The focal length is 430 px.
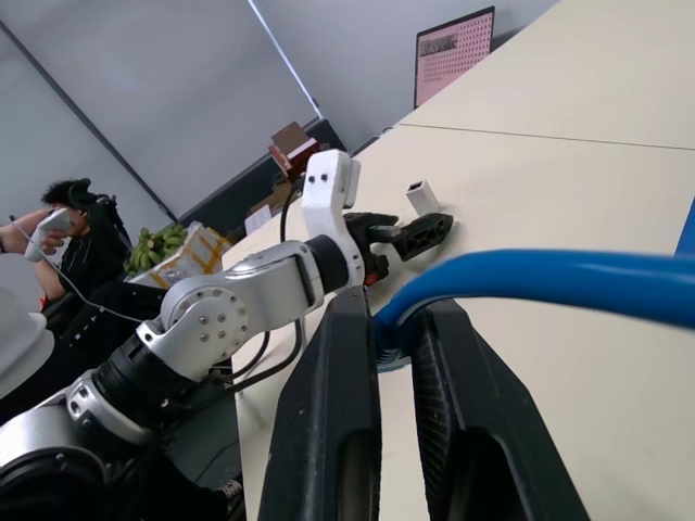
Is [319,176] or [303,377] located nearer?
[303,377]

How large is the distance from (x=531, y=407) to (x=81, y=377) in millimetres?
320

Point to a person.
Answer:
(87, 252)

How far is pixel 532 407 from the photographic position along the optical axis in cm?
6.4

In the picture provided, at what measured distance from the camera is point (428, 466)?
6.8 centimetres

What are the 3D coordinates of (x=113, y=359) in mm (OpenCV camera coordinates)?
(-156, 68, 291)

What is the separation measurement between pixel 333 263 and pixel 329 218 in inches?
1.41

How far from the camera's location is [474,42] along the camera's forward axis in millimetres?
925

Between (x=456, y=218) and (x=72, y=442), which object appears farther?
(x=456, y=218)

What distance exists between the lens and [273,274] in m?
0.31

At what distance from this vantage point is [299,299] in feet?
1.08

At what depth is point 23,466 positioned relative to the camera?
244 mm

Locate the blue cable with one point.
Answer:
(564, 278)

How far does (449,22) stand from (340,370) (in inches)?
44.09

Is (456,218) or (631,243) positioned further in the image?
(456,218)

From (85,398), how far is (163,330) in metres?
0.07

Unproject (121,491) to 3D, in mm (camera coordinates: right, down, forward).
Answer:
(-151, 157, 289)

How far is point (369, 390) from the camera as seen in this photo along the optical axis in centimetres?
6.4

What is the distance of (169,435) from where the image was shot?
0.32m
